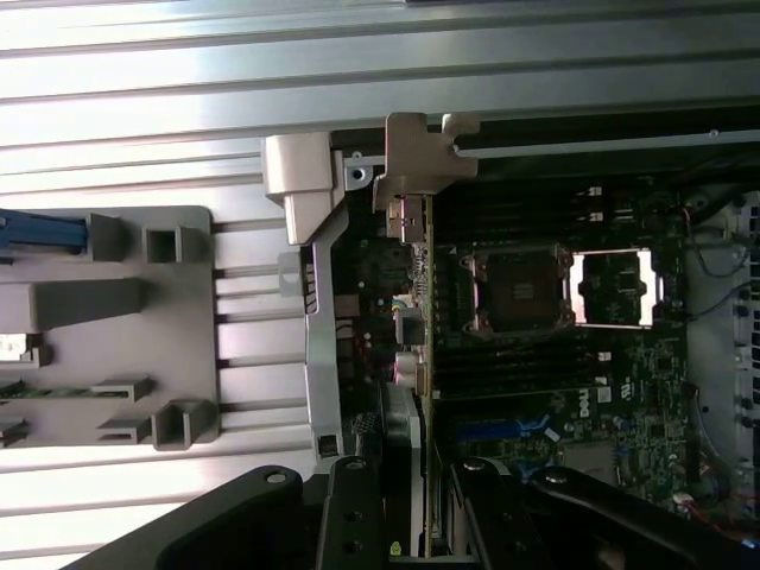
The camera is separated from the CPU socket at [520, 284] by 392 millimetres.
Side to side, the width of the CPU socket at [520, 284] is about 81 millimetres.
